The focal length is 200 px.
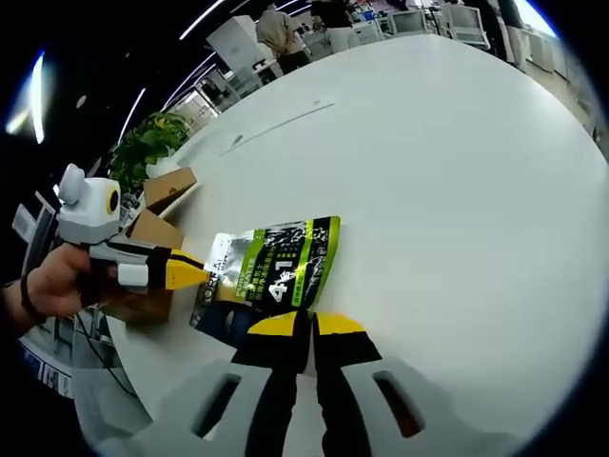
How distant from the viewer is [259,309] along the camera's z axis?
0.144 m

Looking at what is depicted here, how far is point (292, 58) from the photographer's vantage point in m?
1.702

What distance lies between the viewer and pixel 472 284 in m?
0.087

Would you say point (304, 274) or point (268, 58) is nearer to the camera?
point (304, 274)

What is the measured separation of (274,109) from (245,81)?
296.4cm

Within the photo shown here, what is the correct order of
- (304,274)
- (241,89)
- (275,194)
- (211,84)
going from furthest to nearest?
1. (211,84)
2. (241,89)
3. (275,194)
4. (304,274)

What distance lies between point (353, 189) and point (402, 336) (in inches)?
4.95

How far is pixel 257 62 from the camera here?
340.6 centimetres

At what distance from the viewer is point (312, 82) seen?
43.9 centimetres

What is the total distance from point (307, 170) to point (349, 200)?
0.075 m

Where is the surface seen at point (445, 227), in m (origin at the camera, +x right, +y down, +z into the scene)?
(0.097, 0.001, 0.115)

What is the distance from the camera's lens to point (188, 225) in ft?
1.039

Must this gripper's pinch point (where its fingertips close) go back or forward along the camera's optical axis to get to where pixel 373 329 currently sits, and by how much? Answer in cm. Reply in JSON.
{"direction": "back", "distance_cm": 2.1}

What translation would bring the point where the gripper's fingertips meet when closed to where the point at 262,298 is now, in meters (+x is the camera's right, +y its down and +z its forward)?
(-0.045, 0.001, 0.019)

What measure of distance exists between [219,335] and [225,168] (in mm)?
313

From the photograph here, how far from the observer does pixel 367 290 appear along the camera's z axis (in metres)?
0.122

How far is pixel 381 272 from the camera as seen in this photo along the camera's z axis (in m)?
0.124

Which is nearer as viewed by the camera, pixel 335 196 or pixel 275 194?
pixel 335 196

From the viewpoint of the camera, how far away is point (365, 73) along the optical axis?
326 mm

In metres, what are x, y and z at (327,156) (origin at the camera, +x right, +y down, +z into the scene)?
(0.025, -0.079, 0.218)

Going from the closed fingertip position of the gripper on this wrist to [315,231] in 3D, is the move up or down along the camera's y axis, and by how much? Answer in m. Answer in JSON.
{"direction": "up", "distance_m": 0.051}

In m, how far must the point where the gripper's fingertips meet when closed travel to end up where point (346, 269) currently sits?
0.032

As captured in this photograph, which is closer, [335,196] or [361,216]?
[361,216]

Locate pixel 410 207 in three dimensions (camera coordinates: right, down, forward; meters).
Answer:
(0.079, -0.014, 0.137)

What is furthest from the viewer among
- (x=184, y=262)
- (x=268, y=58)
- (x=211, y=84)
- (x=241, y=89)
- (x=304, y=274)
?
(x=211, y=84)

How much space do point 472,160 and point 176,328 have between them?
0.371 metres

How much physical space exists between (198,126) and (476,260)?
6.315 m
